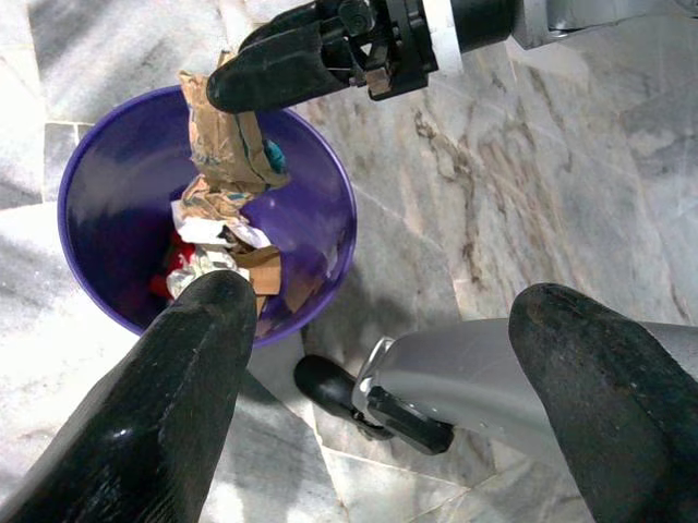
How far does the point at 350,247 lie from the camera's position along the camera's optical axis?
464 millimetres

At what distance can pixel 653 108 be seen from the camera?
1224 millimetres

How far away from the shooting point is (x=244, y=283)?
0.102 meters

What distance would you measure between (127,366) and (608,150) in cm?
128.0

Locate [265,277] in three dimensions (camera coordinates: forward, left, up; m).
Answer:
(0.650, 0.128, -0.018)

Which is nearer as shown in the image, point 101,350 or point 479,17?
point 479,17

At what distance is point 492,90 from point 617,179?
1.288 ft

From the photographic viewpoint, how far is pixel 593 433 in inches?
2.89

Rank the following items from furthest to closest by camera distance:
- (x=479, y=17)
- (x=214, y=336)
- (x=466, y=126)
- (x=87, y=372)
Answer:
(x=466, y=126) > (x=87, y=372) > (x=479, y=17) > (x=214, y=336)

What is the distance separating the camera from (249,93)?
0.210 m

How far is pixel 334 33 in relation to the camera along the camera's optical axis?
7.14 inches

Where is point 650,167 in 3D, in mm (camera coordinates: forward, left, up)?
(1148, -780, 257)

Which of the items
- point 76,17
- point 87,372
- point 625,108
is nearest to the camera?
point 87,372

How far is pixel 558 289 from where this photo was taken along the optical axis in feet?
0.311

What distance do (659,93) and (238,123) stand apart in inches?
56.14

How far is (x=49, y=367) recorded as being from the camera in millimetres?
596

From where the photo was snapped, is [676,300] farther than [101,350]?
Yes

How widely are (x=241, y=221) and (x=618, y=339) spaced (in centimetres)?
62.0

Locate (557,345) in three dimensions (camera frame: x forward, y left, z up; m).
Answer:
(0.084, -0.039, -0.015)

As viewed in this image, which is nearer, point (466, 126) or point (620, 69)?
point (466, 126)

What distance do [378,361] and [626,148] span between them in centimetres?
106.6

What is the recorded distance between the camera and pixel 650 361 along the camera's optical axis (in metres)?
0.069

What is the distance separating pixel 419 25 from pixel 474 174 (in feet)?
2.579
